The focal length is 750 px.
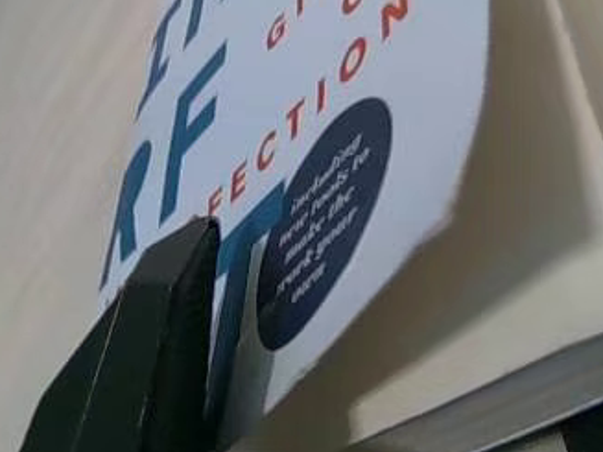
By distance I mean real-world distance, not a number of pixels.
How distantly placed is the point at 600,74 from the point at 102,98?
0.280m

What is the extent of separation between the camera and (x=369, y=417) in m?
0.083

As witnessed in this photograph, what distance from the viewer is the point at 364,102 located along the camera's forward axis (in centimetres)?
9.2

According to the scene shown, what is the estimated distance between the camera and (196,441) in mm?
88

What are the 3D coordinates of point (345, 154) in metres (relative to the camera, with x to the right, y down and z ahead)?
(0.006, -0.009, 0.091)

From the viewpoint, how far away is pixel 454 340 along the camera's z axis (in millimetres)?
77

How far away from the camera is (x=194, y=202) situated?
14.7cm

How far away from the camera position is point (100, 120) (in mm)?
316

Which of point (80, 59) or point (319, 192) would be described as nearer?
point (319, 192)

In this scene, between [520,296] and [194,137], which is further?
[194,137]

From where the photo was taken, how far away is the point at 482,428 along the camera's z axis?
84 mm

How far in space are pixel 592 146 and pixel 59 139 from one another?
13.03 inches

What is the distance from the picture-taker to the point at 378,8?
0.101 meters

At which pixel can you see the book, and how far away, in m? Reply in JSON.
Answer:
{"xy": [323, 26], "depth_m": 0.119}

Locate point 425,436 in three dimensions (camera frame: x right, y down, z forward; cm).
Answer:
(1.4, 2.3, 8.5)

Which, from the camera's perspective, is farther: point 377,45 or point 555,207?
point 377,45

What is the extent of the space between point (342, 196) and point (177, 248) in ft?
0.079

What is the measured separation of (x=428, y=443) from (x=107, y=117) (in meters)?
0.250
